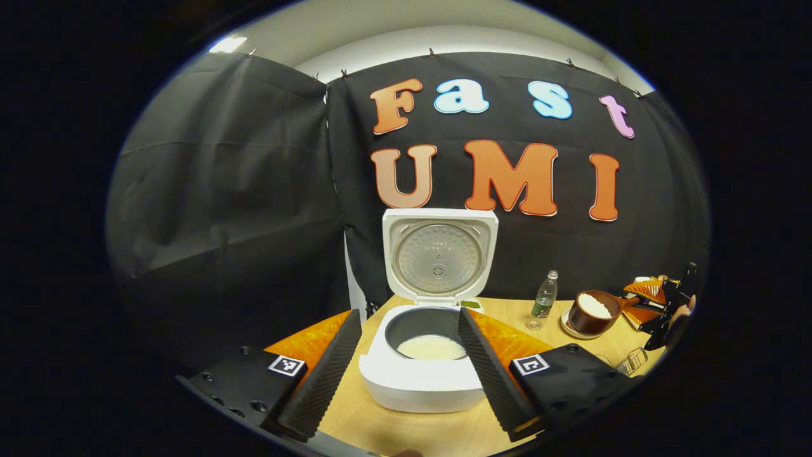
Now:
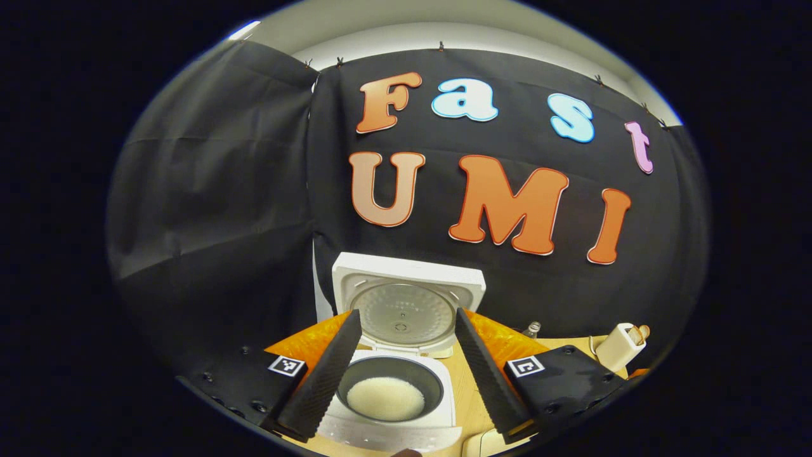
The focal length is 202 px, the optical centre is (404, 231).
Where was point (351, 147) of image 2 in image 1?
[371, 147]
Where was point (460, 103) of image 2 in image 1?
[457, 100]
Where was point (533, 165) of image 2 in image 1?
[525, 142]
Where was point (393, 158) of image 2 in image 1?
[409, 151]
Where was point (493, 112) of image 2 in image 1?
[485, 104]
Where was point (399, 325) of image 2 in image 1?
[437, 269]
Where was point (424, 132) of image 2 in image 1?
[431, 127]
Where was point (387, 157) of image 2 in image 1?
[404, 151]
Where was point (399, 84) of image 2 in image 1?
[404, 90]
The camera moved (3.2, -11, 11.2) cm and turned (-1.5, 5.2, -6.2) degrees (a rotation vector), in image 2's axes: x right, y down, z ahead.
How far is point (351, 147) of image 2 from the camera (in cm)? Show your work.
In image 1: (371, 147)
Lens distortion: too large to triangulate
Depth by eye ~ 77.9 cm
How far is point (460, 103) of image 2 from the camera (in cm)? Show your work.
In image 1: (457, 100)
Lens distortion: too large to triangulate
Depth by eye ~ 55.9 cm
